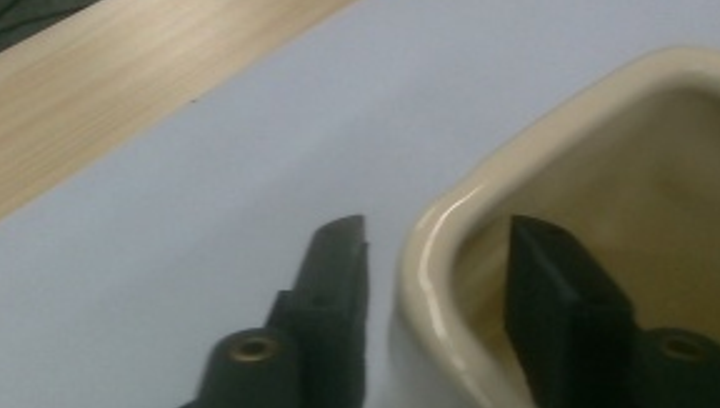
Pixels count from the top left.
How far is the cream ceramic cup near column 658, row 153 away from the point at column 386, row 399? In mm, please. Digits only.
113
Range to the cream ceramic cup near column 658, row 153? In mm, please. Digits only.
95
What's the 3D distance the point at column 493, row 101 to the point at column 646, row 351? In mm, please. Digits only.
173
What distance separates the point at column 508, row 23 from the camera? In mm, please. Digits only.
247
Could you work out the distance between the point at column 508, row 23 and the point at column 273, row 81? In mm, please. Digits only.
109
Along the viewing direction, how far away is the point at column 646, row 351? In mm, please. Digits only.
65
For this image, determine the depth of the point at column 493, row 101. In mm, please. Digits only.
226
